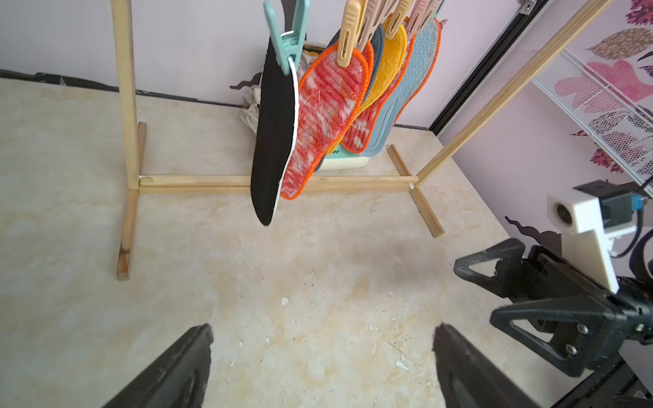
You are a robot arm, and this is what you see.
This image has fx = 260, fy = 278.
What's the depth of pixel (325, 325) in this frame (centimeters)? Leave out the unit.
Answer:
40.3
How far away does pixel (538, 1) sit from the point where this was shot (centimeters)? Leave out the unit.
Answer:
70.1
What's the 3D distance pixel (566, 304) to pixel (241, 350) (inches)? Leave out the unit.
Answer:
13.7
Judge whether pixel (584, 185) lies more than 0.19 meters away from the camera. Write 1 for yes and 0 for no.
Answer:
1
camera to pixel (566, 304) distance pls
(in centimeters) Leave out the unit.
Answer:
22.8
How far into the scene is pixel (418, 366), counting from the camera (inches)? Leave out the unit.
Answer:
16.8
